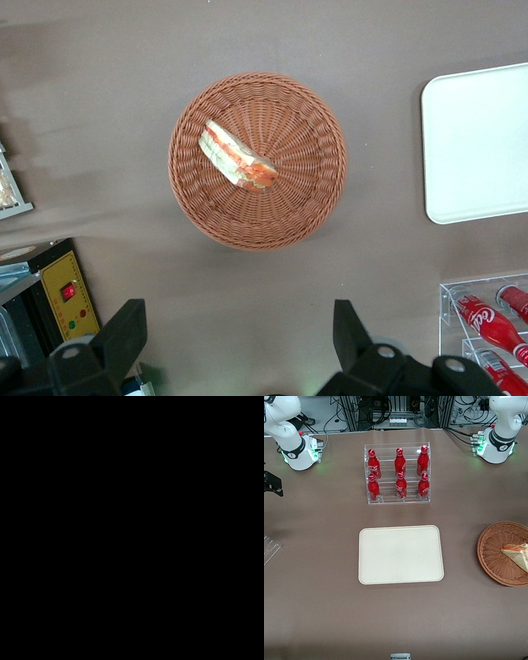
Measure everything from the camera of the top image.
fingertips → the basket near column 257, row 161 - 32.2 cm
